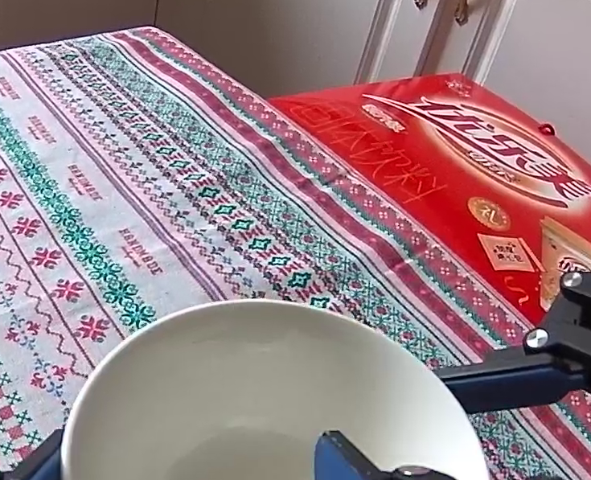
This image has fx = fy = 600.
Prompt: Next: depth of the red box seen at 490,179 minus depth of the white bowl seen at 249,404.
Response: about 0.348 m

Prompt: Could you work out the distance between the white bowl seen at 249,404 and the red box seen at 490,179?
Response: about 0.410 m

Prompt: Say which is nearer to the lens: the surface at 535,124 or the surface at 318,168.
Response: the surface at 318,168

Prompt: Is it the surface at 456,205 or the surface at 137,354 that's closer to the camera?
Response: the surface at 137,354

Prompt: Depth reading at the surface at 530,238?
Response: about 0.471 m

Prompt: Please tell me the depth of the surface at 467,255 as seen from the camera.
Response: about 0.427 m

